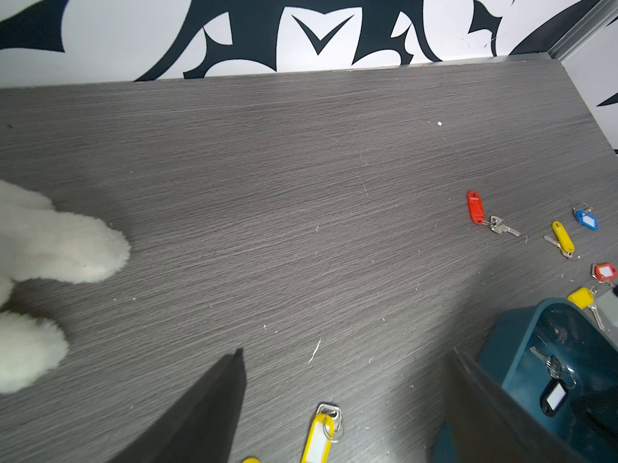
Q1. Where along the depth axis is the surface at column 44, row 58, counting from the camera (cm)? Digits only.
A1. 29.6

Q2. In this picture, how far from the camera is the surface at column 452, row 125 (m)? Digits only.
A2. 0.407

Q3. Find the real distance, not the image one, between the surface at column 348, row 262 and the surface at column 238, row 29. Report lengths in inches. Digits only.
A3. 11.7

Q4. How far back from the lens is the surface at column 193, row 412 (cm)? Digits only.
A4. 7.0

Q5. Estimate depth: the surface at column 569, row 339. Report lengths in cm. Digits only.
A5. 28.3

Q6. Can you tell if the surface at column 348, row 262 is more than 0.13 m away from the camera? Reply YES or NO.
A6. YES

